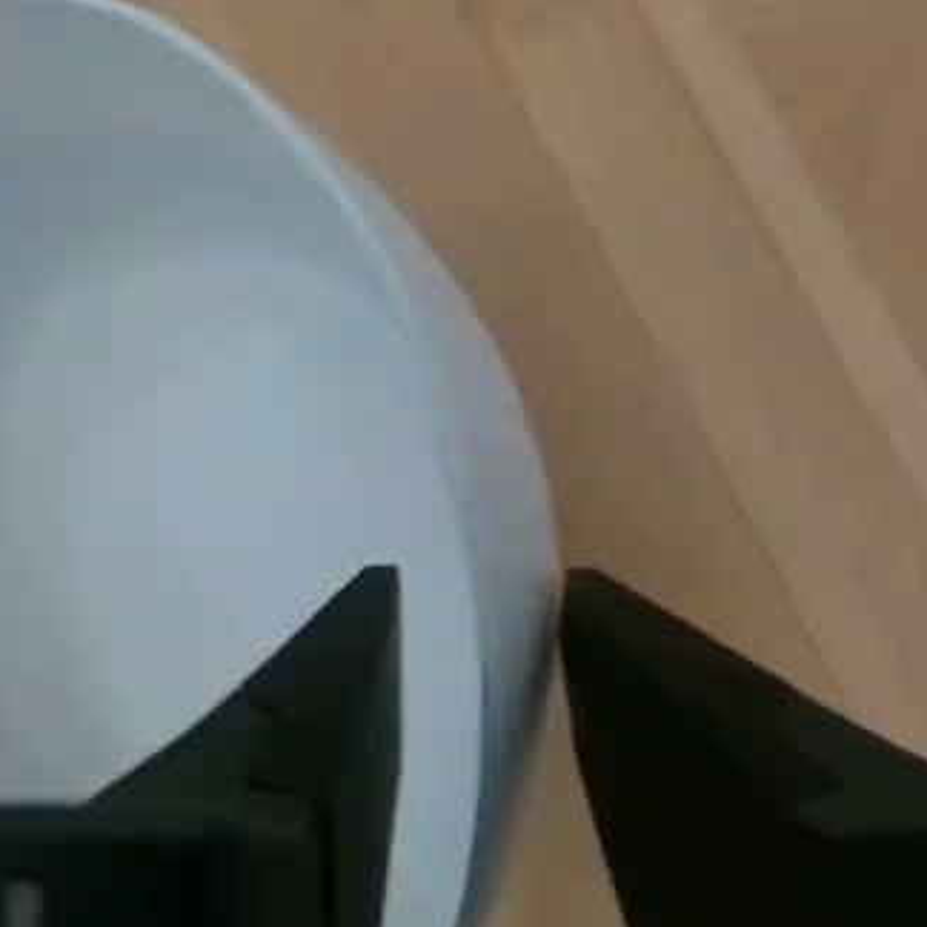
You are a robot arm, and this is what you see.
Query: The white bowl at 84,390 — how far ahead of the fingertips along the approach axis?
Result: 71 millimetres from the fingertips.
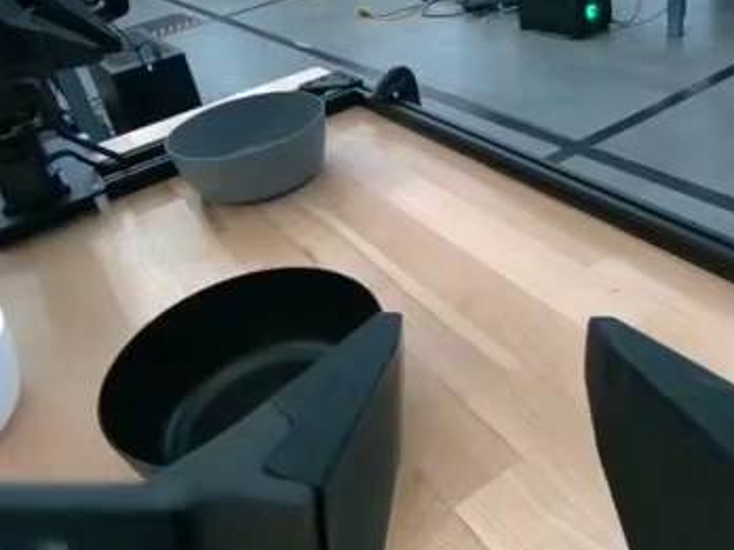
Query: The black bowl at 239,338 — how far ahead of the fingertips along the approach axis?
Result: 297 millimetres from the fingertips.
